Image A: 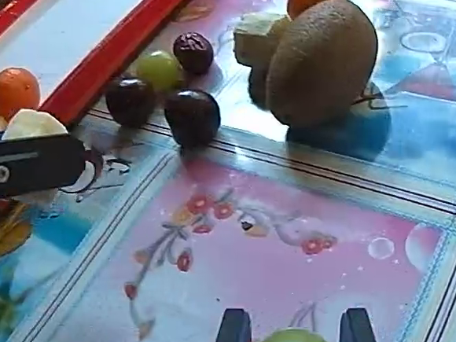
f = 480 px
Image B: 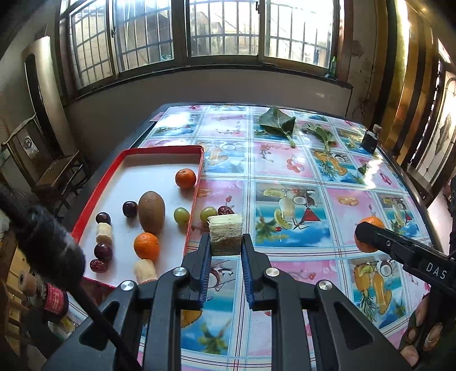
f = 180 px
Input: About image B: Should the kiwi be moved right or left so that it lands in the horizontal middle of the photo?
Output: Right
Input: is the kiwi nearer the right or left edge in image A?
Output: Right
